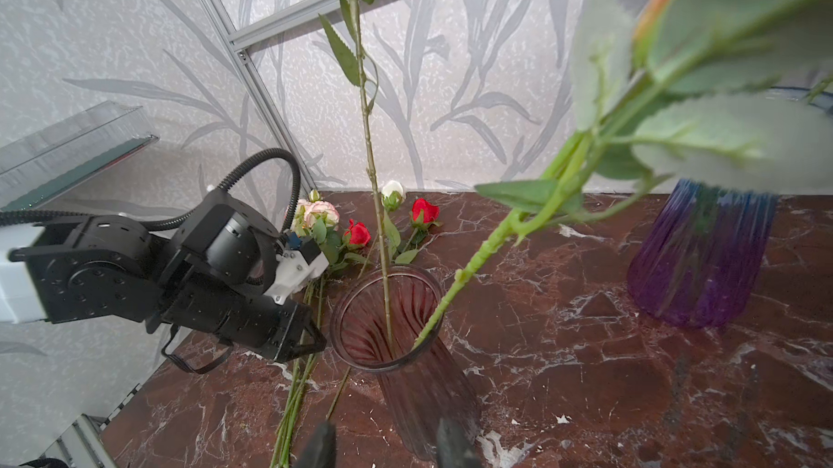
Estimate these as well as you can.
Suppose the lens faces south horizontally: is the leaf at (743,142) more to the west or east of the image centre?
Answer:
west
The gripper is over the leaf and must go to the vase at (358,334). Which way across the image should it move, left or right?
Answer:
left
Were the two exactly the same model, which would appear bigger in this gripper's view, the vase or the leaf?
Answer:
the leaf
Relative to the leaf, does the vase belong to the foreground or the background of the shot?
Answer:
the background
